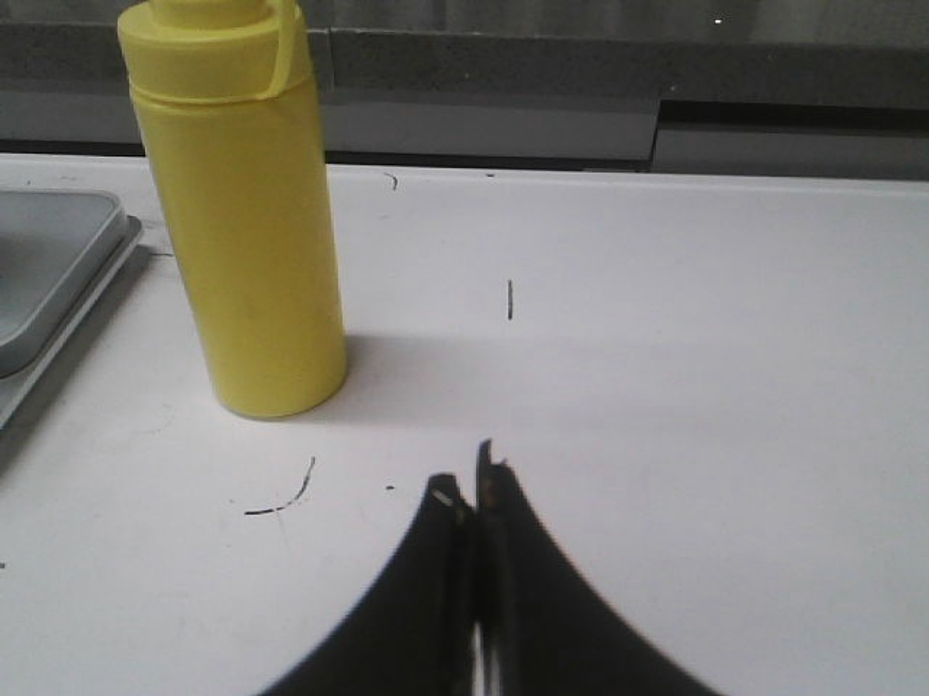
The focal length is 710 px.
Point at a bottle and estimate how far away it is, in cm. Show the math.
Pixel: (240, 218)
Edges: (164, 218), (328, 188)
Size in the image = sqrt((328 - 164)^2 + (218 - 188)^2) = 167 px
Real size: about 6.0 cm
Depth = focal length * real size / size in the image = 710 * 6.0 / 167 = 25.5 cm
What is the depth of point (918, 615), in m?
0.252
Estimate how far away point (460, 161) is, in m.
0.533
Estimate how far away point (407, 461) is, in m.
0.303
